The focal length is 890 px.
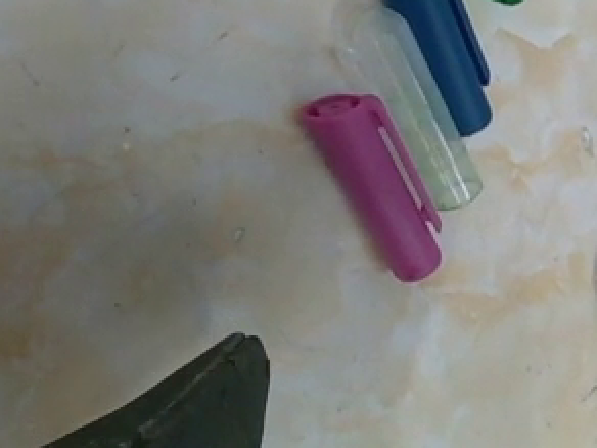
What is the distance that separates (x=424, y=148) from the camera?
179mm

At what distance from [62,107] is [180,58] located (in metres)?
0.02

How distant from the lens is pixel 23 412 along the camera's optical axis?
0.487 ft

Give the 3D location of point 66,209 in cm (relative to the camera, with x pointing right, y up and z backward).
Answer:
(-3.6, 0.2, -14.9)

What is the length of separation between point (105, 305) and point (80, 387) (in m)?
0.01

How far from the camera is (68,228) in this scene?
14.9 cm

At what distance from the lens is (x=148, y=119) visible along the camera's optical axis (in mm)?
155

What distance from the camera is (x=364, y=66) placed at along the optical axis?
175 millimetres

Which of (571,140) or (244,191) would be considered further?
(571,140)

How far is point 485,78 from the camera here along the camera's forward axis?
0.597 feet

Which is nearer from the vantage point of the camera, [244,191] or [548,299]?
[244,191]

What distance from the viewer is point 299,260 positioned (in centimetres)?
17.4

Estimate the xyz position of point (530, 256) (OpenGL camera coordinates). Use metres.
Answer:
(0.057, -0.008, -0.211)

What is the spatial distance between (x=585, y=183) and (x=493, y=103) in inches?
1.57

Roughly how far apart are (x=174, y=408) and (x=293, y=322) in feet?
0.21

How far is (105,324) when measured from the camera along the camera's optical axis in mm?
154

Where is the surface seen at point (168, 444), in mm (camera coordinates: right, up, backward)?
(-14, -25, -104)

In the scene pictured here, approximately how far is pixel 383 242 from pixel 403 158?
0.02 metres

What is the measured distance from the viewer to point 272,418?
6.87 inches
